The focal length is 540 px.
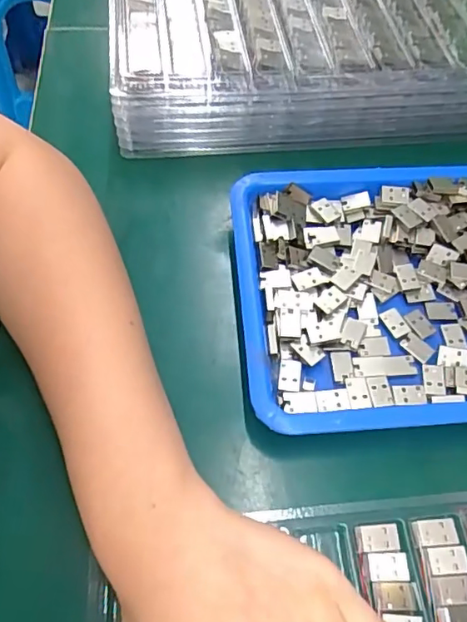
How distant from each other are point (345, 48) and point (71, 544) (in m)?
0.351

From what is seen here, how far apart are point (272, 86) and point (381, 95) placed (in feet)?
0.248

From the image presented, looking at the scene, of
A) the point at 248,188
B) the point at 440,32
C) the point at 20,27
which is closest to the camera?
the point at 248,188

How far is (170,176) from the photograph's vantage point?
1.273 feet

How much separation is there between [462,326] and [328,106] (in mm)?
173

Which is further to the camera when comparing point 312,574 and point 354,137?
point 354,137

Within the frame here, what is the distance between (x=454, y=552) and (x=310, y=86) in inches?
11.43

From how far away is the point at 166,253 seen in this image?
34.3 cm

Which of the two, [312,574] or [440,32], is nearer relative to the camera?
[312,574]

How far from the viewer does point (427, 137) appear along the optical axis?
0.398 m

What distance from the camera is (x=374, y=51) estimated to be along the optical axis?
37.1 cm

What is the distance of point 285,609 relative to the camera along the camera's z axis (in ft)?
0.659

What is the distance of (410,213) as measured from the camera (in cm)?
33.7

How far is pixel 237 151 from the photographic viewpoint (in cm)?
39.3

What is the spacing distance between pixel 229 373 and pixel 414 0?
315 millimetres

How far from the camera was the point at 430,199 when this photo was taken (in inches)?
13.58

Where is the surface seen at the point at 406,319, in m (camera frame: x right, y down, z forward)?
(0.102, 0.005, 0.314)

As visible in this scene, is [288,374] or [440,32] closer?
[288,374]

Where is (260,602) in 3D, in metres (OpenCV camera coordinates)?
(0.010, 0.108, 0.202)

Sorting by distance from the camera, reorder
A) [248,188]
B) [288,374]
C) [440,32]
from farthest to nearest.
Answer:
[440,32]
[248,188]
[288,374]

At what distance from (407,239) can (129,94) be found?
210 mm

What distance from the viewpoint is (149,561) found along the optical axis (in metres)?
0.210

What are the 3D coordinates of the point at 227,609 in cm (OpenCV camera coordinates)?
(-0.2, 11.0, 20.1)
